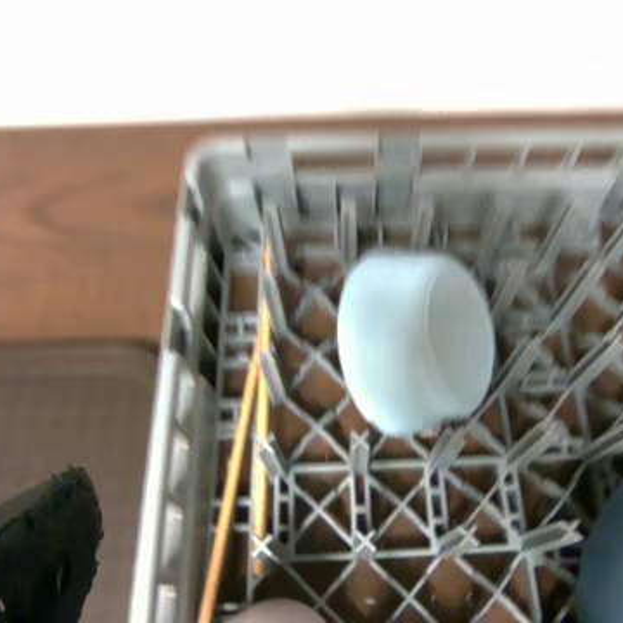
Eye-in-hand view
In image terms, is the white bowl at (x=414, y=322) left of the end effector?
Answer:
no
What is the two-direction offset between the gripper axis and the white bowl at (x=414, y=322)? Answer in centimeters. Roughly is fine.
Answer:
3cm right; 6cm down
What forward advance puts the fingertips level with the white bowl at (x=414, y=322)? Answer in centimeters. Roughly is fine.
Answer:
20cm
